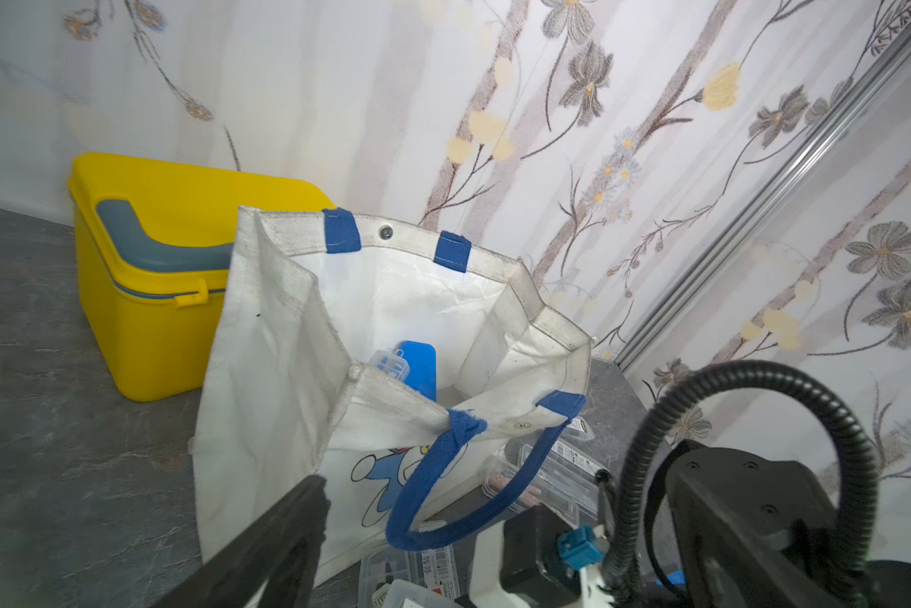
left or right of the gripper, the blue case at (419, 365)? Left.
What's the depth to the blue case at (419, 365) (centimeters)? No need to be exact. Roughly 40 cm.
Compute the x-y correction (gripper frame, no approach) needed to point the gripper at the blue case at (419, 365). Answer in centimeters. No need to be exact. Left: 9 cm, down: 16 cm.
